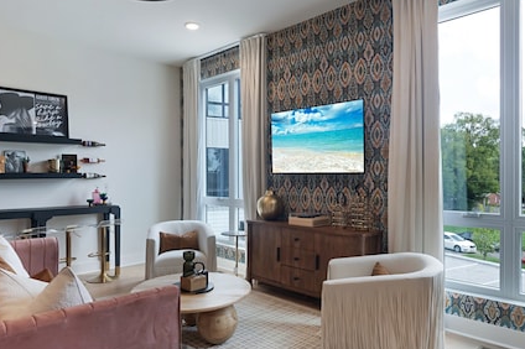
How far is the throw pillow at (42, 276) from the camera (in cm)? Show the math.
Edge pixels: (31, 275), (53, 275)
True size ≈ 13.9 cm
Size in the image = 53 - 31 = 22 px
Focal length ≈ 390 px
Depth = focal length * true size / size in the image = 390 * 13.9 / 22 = 246.4 cm
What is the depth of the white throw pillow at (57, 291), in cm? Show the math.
Edge pixels: (30, 307), (90, 293)
True size ≈ 24.4 cm
Size in the image = sqrt((90 - 30)^2 + (307 - 293)^2) = 62 px
Depth = focal length * true size / size in the image = 390 * 24.4 / 62 = 153.5 cm
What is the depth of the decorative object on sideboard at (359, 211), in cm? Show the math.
Edge pixels: (359, 188), (361, 229)
True size ≈ 37.7 cm
Size in the image = sqrt((361 - 359)^2 + (229 - 188)^2) = 41 px
Depth = focal length * true size / size in the image = 390 * 37.7 / 41 = 358.6 cm
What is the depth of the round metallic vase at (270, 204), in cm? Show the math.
Edge pixels: (269, 189), (270, 220)
True size ≈ 33.6 cm
Size in the image = sqrt((270 - 269)^2 + (220 - 189)^2) = 31 px
Depth = focal length * true size / size in the image = 390 * 33.6 / 31 = 422.7 cm
